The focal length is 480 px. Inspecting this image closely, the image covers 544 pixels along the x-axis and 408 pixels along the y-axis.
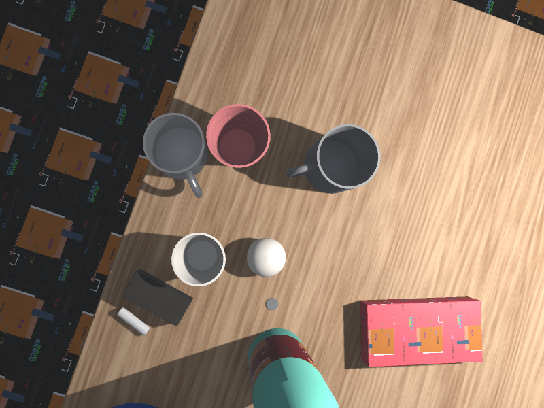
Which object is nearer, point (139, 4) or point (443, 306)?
point (443, 306)

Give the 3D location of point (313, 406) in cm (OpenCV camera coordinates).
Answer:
(4.0, 19.5, 45.8)

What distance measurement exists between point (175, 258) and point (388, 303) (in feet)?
1.033

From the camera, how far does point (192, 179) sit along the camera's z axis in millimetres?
638

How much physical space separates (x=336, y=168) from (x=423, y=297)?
0.793 feet

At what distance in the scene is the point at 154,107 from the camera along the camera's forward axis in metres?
1.503

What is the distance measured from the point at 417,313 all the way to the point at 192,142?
1.368 ft

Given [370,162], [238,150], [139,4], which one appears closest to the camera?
[370,162]

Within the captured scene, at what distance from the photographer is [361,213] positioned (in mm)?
736

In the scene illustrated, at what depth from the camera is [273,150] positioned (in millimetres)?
728

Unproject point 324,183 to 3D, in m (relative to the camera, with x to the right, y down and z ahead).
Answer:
(0.072, -0.028, 0.654)

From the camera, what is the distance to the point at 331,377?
2.370 ft

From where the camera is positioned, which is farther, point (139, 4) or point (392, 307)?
point (139, 4)

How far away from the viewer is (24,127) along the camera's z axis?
146.7 centimetres

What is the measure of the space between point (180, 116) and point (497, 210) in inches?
20.11

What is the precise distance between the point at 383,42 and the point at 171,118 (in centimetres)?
35.6

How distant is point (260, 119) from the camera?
0.642m

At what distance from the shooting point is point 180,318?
0.673m

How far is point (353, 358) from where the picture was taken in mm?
726

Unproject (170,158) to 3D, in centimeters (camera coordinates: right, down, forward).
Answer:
(-15.2, -6.9, 71.0)

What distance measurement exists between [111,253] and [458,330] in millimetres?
1095

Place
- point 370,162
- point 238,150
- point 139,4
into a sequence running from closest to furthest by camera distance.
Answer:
point 370,162 → point 238,150 → point 139,4
